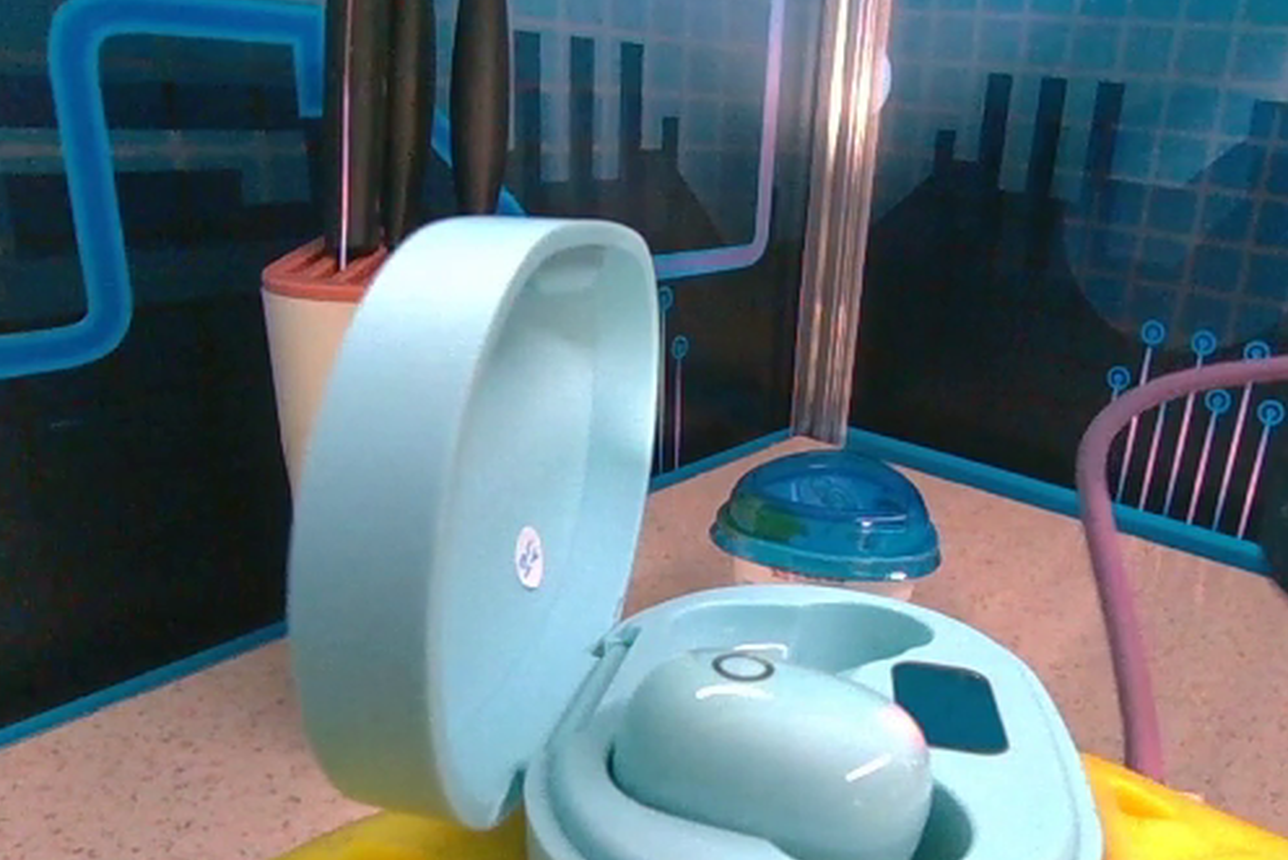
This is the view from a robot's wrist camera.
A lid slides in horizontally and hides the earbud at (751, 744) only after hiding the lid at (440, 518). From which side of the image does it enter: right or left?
left

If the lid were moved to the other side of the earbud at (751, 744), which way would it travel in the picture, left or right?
right

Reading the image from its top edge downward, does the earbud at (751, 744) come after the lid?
yes

